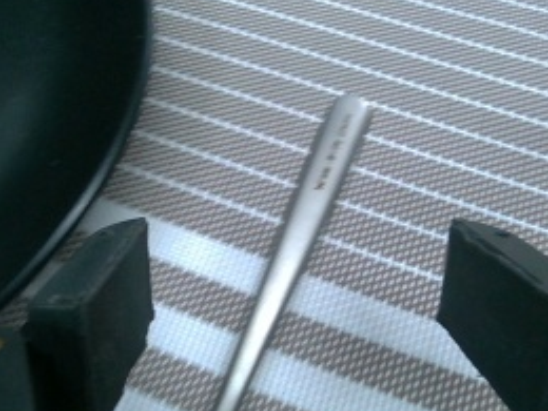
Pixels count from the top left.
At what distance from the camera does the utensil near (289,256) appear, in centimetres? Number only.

13.0

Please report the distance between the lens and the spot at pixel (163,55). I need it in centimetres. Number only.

15.9

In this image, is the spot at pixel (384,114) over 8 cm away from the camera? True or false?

true

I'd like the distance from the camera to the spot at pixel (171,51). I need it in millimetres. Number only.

159

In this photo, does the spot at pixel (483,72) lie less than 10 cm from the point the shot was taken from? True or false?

false

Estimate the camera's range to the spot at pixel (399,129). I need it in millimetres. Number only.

150

